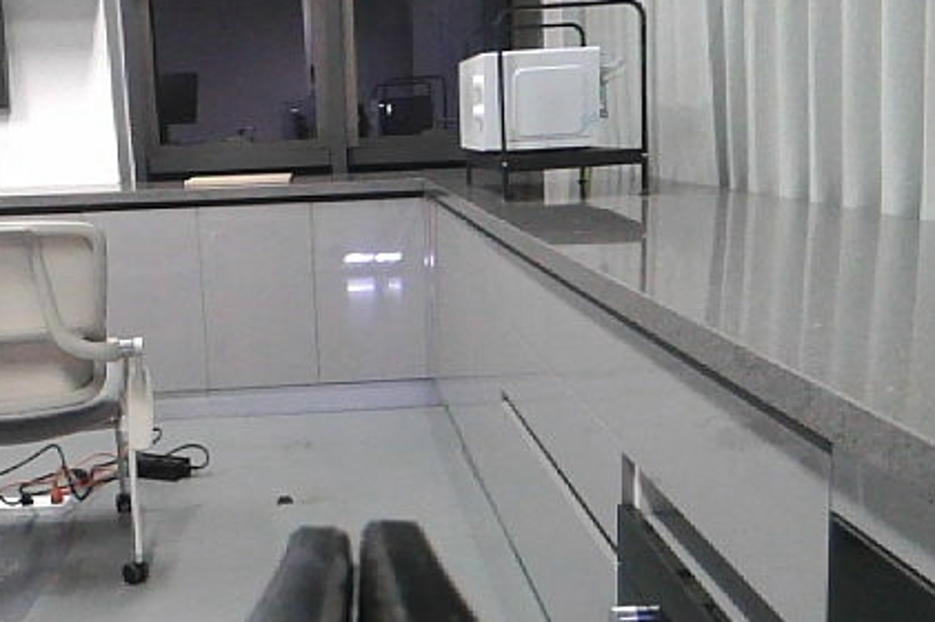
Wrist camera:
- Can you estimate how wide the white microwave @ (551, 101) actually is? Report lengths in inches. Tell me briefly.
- To fit around the white microwave @ (551, 101), the fingers should spread 9.1 inches.
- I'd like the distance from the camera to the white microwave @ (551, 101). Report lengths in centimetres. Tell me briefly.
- The white microwave @ (551, 101) appears at a camera distance of 265.9 centimetres.
